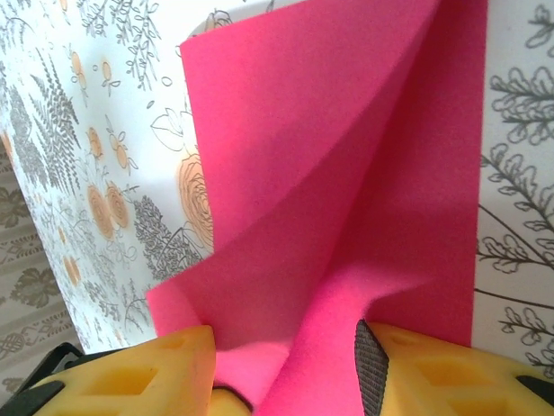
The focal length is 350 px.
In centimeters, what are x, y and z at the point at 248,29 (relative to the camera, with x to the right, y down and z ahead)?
(-0.7, -4.6, 9.0)

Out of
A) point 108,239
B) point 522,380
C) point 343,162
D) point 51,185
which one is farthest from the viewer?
point 51,185

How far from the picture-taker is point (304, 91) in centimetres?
8.3

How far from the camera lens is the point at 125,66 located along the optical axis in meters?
0.15

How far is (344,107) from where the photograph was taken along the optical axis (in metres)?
0.08

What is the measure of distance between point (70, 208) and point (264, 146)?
0.913ft

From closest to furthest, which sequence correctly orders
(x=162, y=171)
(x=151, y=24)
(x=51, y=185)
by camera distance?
(x=151, y=24), (x=162, y=171), (x=51, y=185)

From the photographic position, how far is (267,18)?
0.279 feet

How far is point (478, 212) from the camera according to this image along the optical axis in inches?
2.53

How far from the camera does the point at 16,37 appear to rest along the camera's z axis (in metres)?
0.27

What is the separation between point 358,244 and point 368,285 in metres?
0.01

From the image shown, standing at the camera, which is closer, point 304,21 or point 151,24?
point 304,21

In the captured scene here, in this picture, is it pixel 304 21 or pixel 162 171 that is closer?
pixel 304 21

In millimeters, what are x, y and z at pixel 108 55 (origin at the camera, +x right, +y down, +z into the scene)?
(-78, -70, 161)

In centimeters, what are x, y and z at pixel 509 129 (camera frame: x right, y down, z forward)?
(3.9, -1.3, 5.7)

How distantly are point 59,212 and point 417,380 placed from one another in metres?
0.38

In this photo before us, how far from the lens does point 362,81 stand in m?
0.07

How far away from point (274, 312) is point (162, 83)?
3.69 inches

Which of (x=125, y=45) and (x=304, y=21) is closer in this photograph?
(x=304, y=21)

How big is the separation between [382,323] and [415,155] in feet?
0.14

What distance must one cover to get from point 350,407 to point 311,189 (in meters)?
0.07

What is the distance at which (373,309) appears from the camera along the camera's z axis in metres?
0.09

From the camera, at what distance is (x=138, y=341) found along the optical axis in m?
0.28
